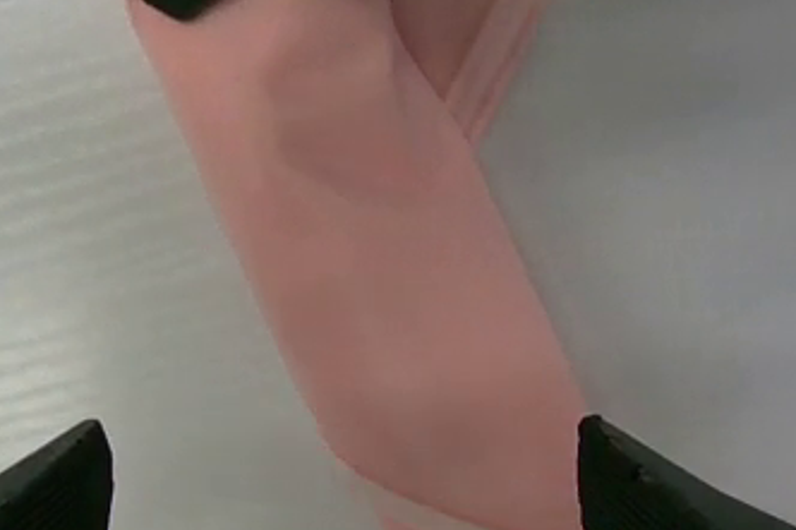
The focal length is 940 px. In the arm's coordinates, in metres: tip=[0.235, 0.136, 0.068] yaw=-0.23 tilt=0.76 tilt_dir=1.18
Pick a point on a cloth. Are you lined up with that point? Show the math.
Cloth: at (336, 89)
Spot straight below the gripper: (307, 389)
Error right in the picture: about 0.005 m
Error up in the picture: about 0.059 m
Picture right, in the arm's axes = (cos(yaw), sin(yaw)) = (cos(-0.23), sin(-0.23)) = (0.974, -0.228)
Picture up, in the arm's axes = (-sin(yaw), cos(yaw)) = (0.228, 0.974)
Move = error right * picture right + error up * picture up = 0.005 * (0.974, -0.228) + 0.059 * (0.228, 0.974) = (0.018, 0.056) m
Target = tip + move = (0.235, 0.136) + (0.018, 0.056) = (0.253, 0.192) m
Length of the move = sqrt(0.018^2 + 0.056^2) = 0.059 m
Lined up (within 0.02 m)? 0.059 >= 0.02, so no
